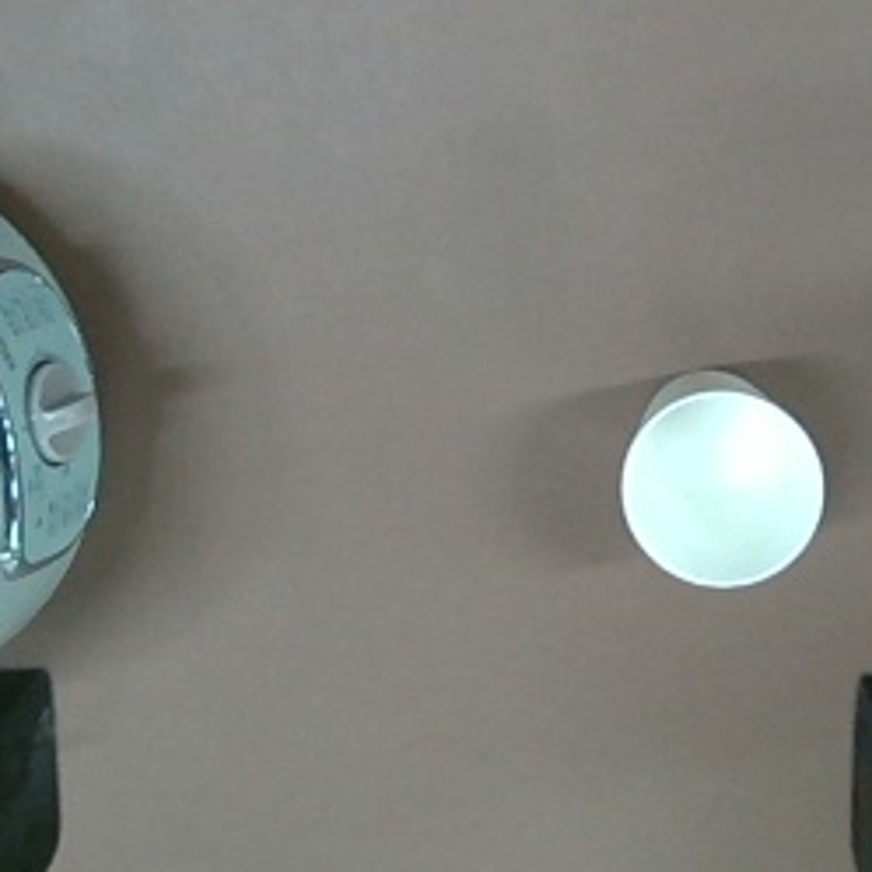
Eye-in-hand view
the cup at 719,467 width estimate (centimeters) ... 7.7
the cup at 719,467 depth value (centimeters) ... 51.6
